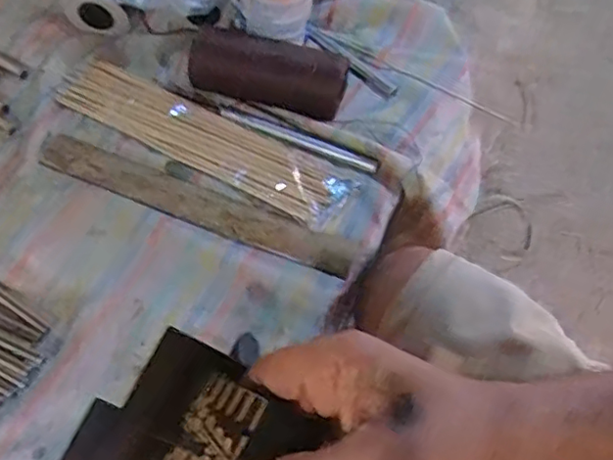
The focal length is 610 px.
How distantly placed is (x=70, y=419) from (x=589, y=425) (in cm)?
34.0

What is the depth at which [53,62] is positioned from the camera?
0.624 metres

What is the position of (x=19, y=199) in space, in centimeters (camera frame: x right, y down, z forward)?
(-25.3, -2.7, 53.5)

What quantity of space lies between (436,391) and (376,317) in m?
0.210

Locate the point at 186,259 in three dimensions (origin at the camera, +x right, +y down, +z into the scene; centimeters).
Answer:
(-10.1, 2.5, 51.2)

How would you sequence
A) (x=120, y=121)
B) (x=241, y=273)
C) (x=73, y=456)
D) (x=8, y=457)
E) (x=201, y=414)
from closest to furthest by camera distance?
(x=201, y=414) → (x=73, y=456) → (x=8, y=457) → (x=241, y=273) → (x=120, y=121)

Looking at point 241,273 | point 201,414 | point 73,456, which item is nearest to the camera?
point 201,414

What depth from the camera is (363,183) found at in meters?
0.561

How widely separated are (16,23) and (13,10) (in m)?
0.021

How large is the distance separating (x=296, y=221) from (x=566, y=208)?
72.0 cm

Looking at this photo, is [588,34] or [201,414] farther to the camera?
[588,34]

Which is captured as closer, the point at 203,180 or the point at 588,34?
the point at 203,180

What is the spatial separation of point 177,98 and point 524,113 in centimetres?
74.7

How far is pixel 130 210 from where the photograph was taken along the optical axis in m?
0.536

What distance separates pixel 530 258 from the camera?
1044 millimetres

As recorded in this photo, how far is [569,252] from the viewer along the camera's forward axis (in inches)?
41.20

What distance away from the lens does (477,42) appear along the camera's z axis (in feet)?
3.784

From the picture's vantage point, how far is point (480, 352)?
1.408 feet

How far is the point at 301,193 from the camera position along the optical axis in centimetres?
54.4

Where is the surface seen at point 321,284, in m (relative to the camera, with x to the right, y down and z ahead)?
(0.013, 0.045, 0.504)

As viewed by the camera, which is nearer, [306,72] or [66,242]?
[66,242]

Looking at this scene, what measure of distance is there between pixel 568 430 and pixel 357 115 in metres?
0.407

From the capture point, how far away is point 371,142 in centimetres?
57.8
